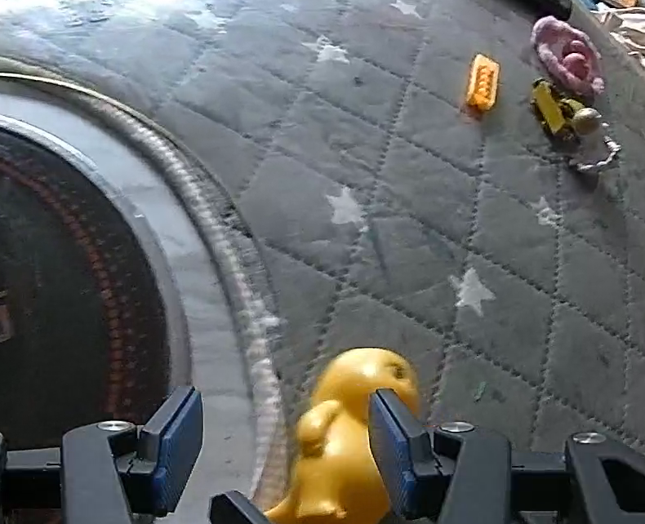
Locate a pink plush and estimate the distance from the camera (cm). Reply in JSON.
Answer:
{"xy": [571, 52], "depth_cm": 43.7}

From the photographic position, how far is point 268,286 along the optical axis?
24.4cm

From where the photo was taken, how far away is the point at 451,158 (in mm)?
327

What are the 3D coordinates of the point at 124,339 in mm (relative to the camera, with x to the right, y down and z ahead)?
(-72, 29, 214)

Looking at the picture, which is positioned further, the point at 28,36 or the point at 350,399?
the point at 28,36

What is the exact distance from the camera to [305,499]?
170mm

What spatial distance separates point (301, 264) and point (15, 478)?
17.8 cm

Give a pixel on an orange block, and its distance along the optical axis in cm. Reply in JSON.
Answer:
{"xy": [481, 80], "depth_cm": 36.8}

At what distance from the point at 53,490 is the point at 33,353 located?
126 mm

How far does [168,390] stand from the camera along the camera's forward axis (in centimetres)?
21.0

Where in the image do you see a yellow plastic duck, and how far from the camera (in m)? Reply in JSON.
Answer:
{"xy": [335, 465], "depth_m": 0.173}

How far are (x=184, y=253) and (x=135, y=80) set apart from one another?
0.10 m

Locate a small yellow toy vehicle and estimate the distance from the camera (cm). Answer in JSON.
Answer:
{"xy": [557, 109], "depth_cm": 36.9}

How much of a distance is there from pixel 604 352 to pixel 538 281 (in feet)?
0.17

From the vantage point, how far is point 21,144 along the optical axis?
243 mm

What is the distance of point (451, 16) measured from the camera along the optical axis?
0.42 m

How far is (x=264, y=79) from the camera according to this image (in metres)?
0.31

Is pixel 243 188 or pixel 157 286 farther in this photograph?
pixel 243 188

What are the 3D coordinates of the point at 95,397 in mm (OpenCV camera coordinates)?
(-79, 48, 199)

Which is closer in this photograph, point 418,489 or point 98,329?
point 418,489

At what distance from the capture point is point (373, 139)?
0.31m
